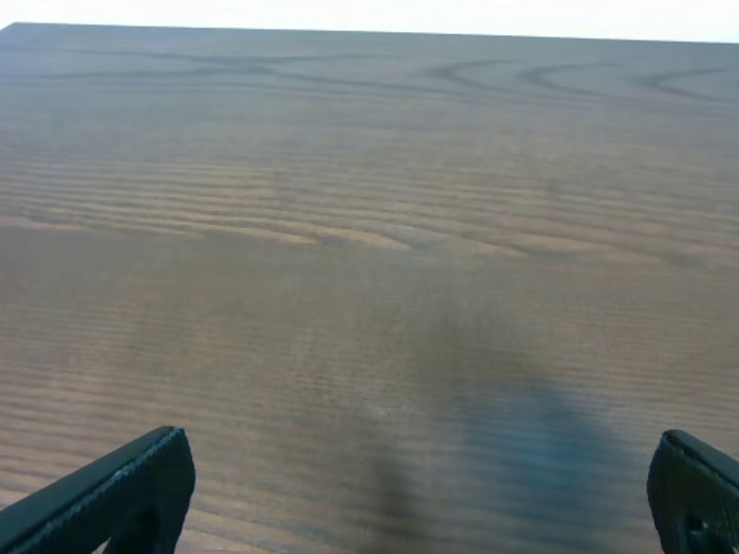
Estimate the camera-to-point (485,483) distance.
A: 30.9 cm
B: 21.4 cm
B
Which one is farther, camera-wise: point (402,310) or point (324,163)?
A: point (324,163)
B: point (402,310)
A
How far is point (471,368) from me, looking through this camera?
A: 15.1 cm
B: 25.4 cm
B
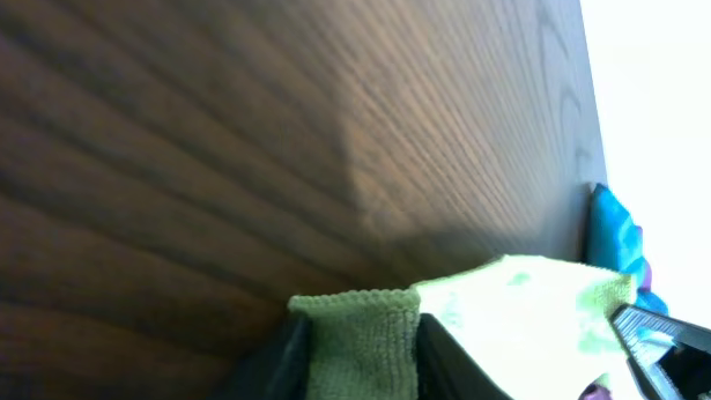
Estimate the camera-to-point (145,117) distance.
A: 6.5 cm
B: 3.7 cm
A
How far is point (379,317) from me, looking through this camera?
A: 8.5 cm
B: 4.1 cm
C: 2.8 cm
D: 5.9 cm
A
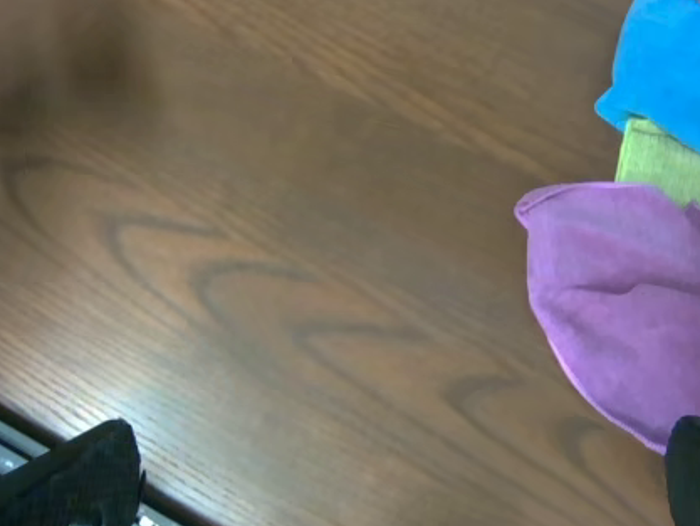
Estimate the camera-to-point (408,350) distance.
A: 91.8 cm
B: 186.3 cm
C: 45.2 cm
C
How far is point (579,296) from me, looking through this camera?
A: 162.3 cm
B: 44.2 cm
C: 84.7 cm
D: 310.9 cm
B
